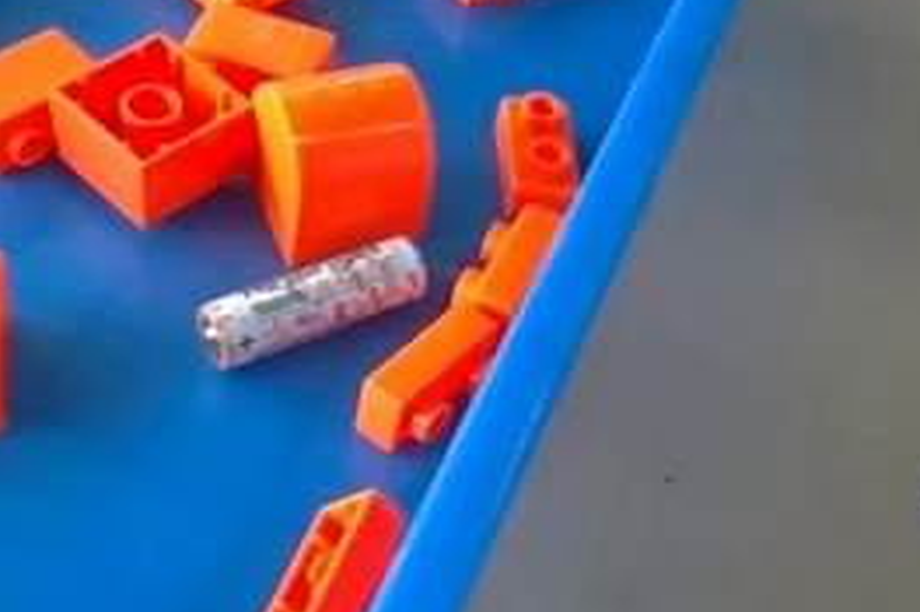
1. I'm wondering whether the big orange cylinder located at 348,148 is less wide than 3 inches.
Yes.
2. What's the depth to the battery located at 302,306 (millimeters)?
264 millimeters.
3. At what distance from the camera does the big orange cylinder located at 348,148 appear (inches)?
10.6 inches.
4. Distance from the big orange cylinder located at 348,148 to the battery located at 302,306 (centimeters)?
3.3 centimeters.
